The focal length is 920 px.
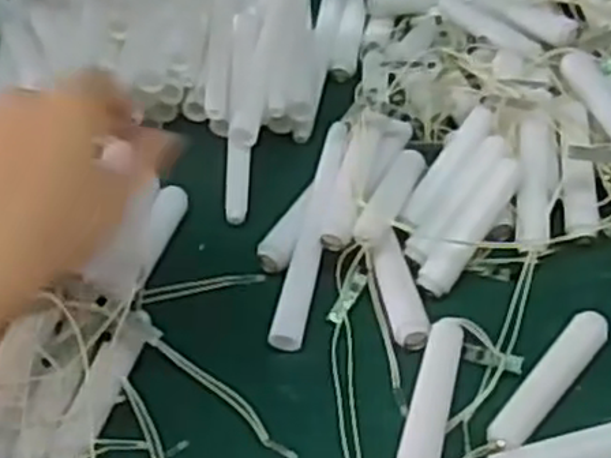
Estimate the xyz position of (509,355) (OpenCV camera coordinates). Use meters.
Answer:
(0.104, 0.064, 0.461)

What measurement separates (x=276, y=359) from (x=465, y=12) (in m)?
0.29

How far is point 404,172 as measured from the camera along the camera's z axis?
0.55 metres

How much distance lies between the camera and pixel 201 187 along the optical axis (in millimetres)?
578

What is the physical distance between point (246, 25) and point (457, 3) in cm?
15.0

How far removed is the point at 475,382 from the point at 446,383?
1.8cm

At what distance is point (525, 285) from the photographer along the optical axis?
1.605 ft

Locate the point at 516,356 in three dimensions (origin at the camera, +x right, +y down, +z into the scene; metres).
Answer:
(0.107, 0.065, 0.461)

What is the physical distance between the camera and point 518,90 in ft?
1.77

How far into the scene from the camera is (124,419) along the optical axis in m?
0.47

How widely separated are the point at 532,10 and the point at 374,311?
0.26 m

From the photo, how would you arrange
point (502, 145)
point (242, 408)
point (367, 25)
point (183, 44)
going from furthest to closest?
1. point (367, 25)
2. point (183, 44)
3. point (502, 145)
4. point (242, 408)

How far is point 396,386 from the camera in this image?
1.536 feet

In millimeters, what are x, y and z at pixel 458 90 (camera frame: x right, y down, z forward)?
(97, -87, 571)

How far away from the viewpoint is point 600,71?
549mm

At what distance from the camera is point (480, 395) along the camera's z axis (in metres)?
0.45

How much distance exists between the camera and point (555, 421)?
17.31 inches

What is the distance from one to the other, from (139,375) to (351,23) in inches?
12.28

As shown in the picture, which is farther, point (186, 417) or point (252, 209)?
point (252, 209)

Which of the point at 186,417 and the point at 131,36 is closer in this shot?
the point at 186,417

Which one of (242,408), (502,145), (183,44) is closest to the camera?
(242,408)

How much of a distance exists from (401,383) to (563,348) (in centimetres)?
8.5
